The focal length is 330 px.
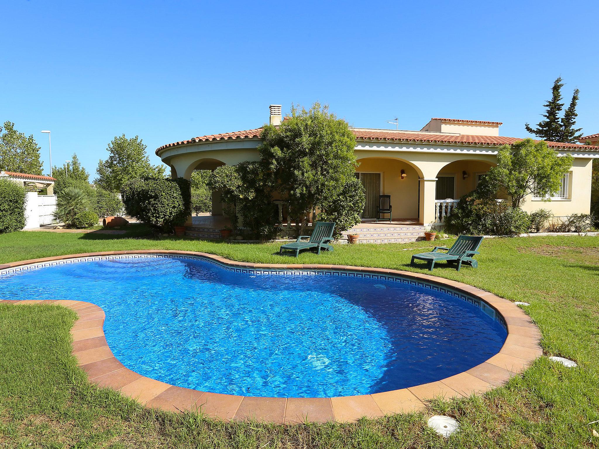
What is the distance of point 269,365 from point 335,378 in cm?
92

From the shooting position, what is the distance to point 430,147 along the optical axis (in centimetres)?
1479

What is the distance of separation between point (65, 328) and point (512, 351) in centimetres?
607

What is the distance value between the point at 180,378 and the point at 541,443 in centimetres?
373

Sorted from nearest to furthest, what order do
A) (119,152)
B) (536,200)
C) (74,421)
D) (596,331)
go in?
(74,421)
(596,331)
(536,200)
(119,152)

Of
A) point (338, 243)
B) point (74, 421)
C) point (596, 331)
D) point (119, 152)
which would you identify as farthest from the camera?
point (119, 152)

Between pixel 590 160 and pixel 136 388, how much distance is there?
21737 millimetres

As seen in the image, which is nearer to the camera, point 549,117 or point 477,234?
point 477,234

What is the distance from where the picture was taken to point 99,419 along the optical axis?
2738mm

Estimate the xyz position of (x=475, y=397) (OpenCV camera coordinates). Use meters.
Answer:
(1.61, 1.58, 3.03)

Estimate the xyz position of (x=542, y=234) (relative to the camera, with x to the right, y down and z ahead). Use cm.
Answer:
(1077, 43, 1461)

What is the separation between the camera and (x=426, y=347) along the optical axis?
484cm

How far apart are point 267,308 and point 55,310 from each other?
370 cm

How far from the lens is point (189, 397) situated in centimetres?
308

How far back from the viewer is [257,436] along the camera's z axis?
2.55 meters

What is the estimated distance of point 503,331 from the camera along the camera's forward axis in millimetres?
4980

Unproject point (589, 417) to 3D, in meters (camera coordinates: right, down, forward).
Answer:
(2.42, 1.61, 2.75)

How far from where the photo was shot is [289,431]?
2.59 m

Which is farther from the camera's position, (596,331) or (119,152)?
(119,152)

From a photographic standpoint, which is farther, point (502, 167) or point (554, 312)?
point (502, 167)

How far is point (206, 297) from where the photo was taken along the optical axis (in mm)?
7480

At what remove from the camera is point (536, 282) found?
23.9 feet

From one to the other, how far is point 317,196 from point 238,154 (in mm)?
4075
